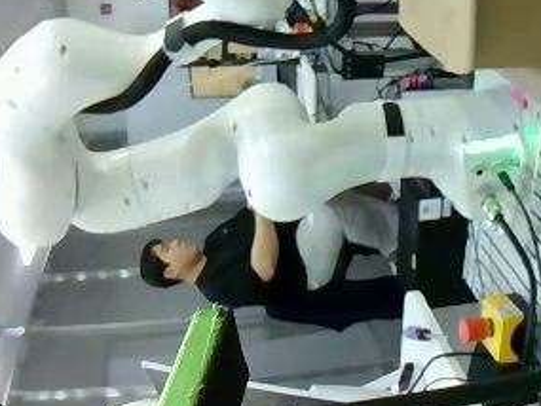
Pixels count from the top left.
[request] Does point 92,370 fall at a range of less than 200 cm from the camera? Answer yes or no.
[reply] No.
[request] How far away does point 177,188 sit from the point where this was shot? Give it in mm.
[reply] 890 mm.
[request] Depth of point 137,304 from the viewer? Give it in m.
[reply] 4.767 m.
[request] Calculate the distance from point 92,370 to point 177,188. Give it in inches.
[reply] 140.9 in.
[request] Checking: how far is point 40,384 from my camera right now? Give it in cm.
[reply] 398.1 cm.
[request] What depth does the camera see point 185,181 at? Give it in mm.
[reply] 891 mm.
